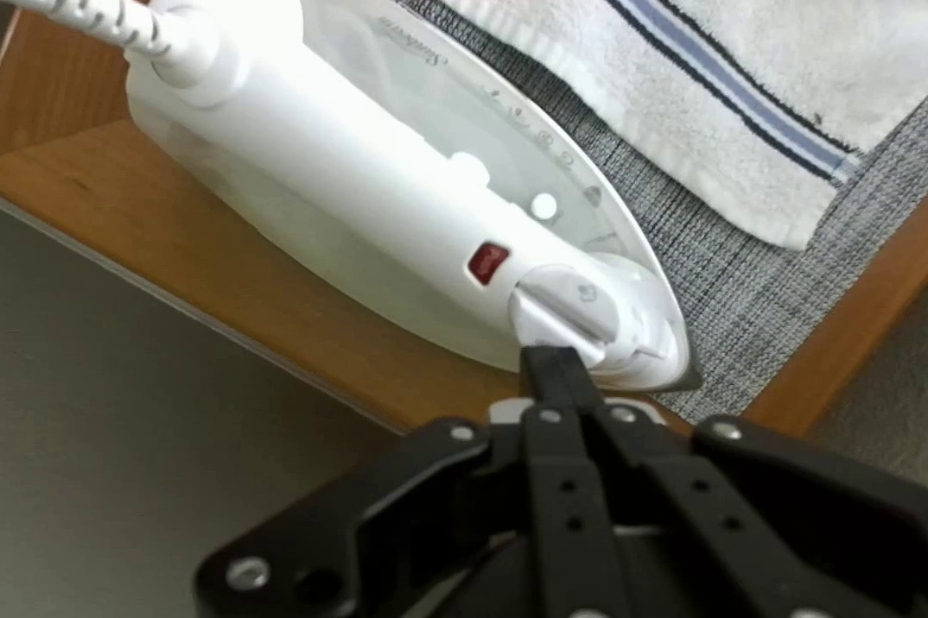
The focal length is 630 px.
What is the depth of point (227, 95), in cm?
16.2
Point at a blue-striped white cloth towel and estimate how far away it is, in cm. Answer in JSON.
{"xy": [755, 88], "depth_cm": 27.3}
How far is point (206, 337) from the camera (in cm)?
82.4
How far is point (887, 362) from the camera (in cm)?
39.0
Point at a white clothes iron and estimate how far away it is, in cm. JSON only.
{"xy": [375, 148], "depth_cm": 16.7}
